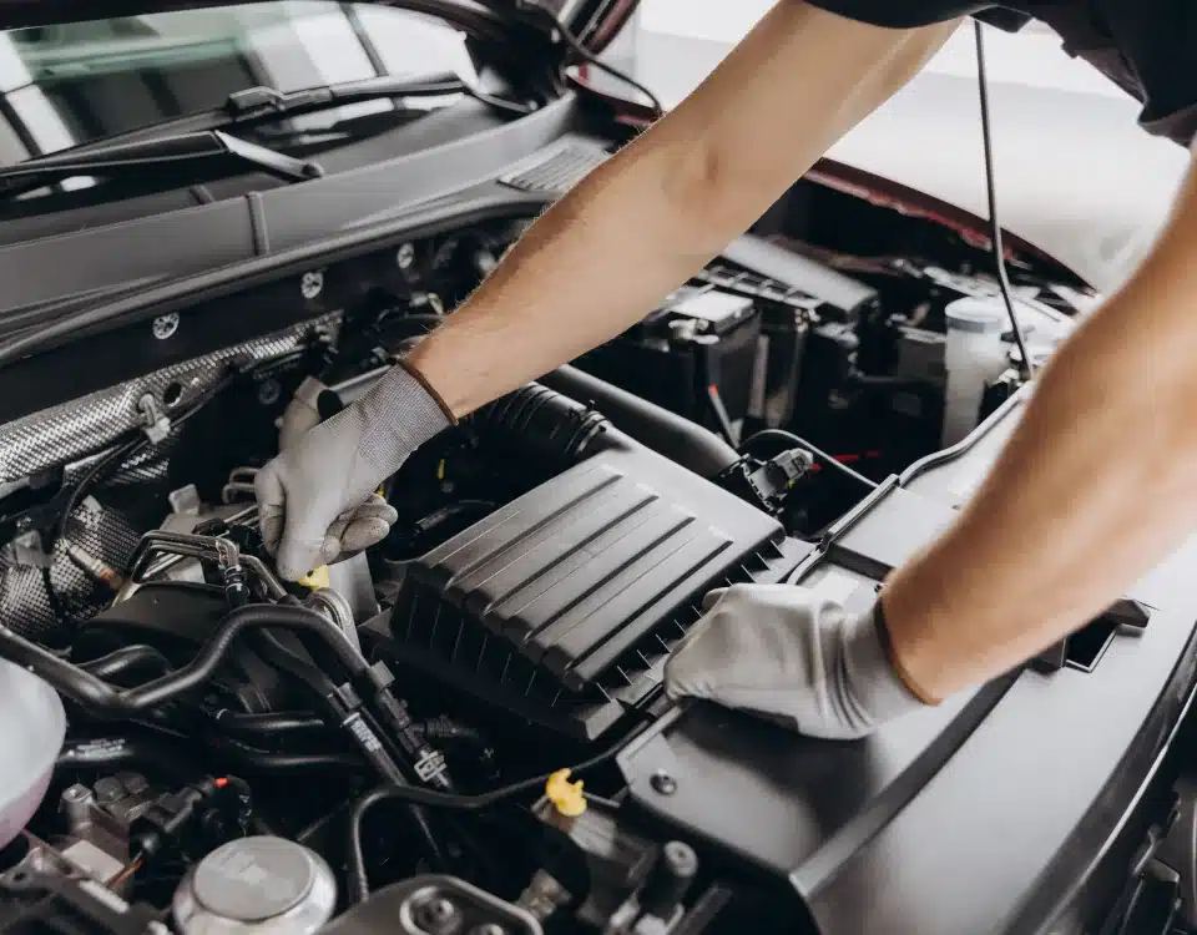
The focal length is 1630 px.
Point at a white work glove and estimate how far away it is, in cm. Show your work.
Position in the image: (789, 662)
Opposite edges: (687, 637), (922, 702)
Span in pixels = sqrt((922 - 687)^2 + (702 - 637)^2) = 244 px
Real span ≈ 16.9 cm
Distance from the camera = focal length * real span / span in pixels = 1630 * 16.9 / 244 = 112.9 cm
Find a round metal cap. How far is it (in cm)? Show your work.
Position in the image: (254, 879)
Opposite edges: (192, 888), (316, 868)
Span in pixels = sqrt((316 - 192)^2 + (888 - 868)^2) = 126 px
Real span ≈ 7.7 cm
Distance from the camera = focal length * real span / span in pixels = 1630 * 7.7 / 126 = 99.6 cm
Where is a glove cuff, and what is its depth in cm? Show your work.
Position in the image: (877, 671)
Opposite edges: (854, 618), (895, 717)
Span in pixels = sqrt((895 - 854)^2 + (717 - 618)^2) = 107 px
Real span ≈ 7.2 cm
Distance from the camera = focal length * real span / span in pixels = 1630 * 7.2 / 107 = 109.7 cm
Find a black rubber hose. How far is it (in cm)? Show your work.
Position in the image: (647, 421)
Opposite edges: (552, 372), (730, 466)
Span in pixels = sqrt((730 - 552)^2 + (466 - 372)^2) = 201 px
Real span ≈ 19.2 cm
Distance from the camera = focal length * real span / span in pixels = 1630 * 19.2 / 201 = 155.7 cm
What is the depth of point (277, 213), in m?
1.54
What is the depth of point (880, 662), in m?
1.09
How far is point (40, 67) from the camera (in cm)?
150.0
